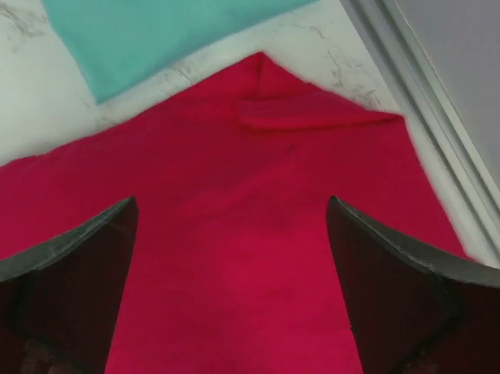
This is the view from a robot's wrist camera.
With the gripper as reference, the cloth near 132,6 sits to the left.
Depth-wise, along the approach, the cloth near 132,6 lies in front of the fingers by 20.3 cm.
